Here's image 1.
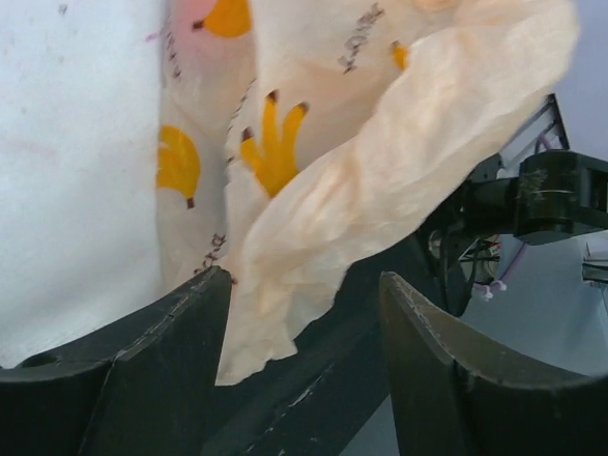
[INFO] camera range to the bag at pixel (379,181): 0.16 meters
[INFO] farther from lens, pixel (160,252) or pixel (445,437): pixel (160,252)
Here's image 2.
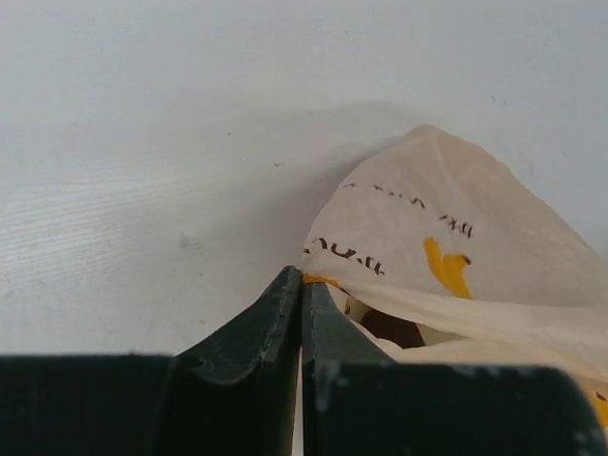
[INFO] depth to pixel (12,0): 0.33 meters
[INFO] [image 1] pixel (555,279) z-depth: 0.66 meters
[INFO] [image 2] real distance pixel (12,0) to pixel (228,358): 0.37 meters
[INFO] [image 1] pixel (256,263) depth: 0.17 meters
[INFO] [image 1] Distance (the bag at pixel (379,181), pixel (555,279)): 0.62 meters
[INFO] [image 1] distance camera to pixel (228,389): 0.33 meters
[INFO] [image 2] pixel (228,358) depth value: 0.08 meters
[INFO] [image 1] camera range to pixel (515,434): 0.05 meters
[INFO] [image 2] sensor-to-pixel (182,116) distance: 0.37 meters
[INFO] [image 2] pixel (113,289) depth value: 0.35 meters
